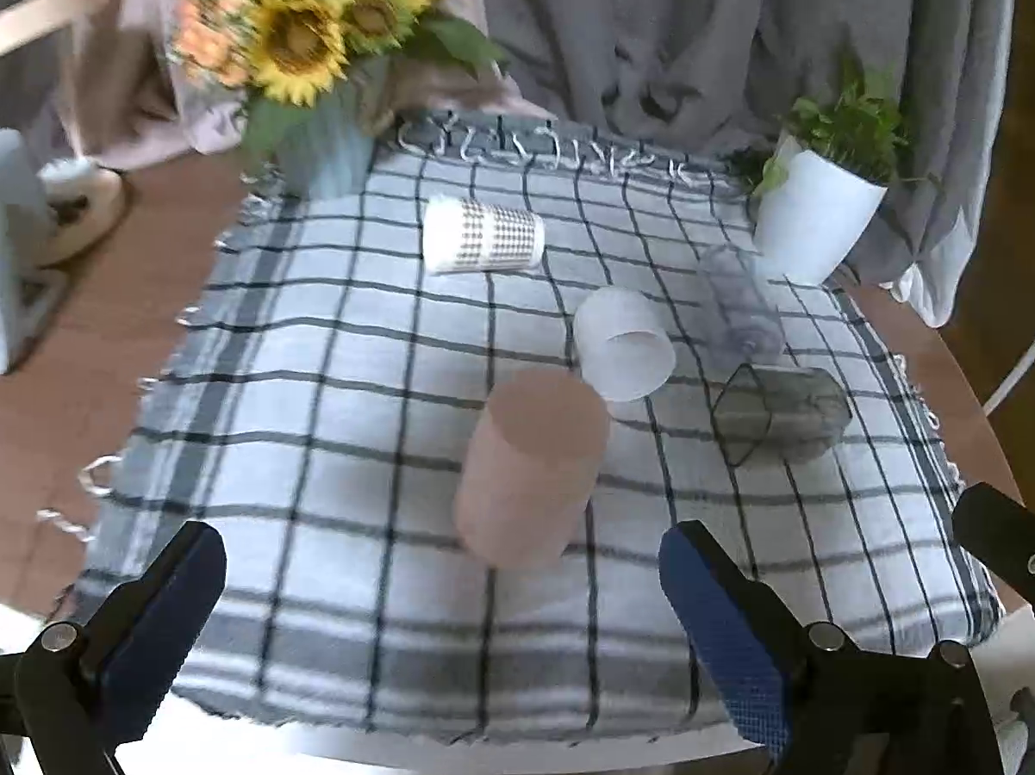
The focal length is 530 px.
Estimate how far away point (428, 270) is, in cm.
45.5
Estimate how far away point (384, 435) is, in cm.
34.4
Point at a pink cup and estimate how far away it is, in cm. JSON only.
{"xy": [536, 449], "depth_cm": 21.9}
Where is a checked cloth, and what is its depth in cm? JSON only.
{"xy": [316, 402], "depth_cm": 35.7}
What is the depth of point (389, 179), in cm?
57.1
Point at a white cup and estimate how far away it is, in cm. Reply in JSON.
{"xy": [627, 352], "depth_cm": 34.1}
